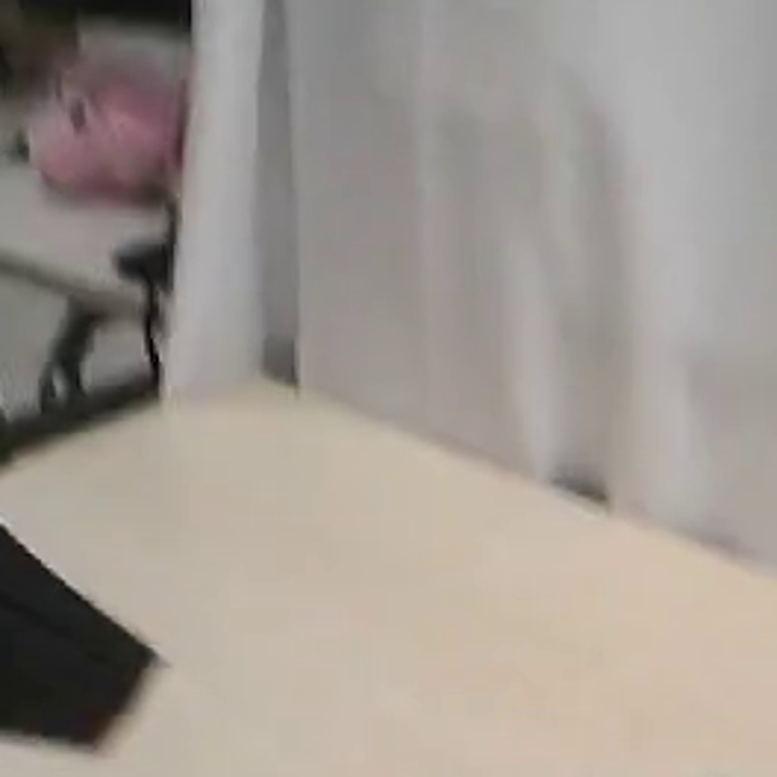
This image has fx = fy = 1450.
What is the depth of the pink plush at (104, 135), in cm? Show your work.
Real size ≈ 10.4 cm
Endpoints: (100, 194), (111, 59)
Apparent size = √((111 - 100)² + (194 - 59)²) = 135 px
Depth = focal length · real size / apparent size = 1450 · 10.4 / 135 = 111.7 cm
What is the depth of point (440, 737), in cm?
64.0
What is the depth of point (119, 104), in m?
1.118
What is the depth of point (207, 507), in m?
0.796
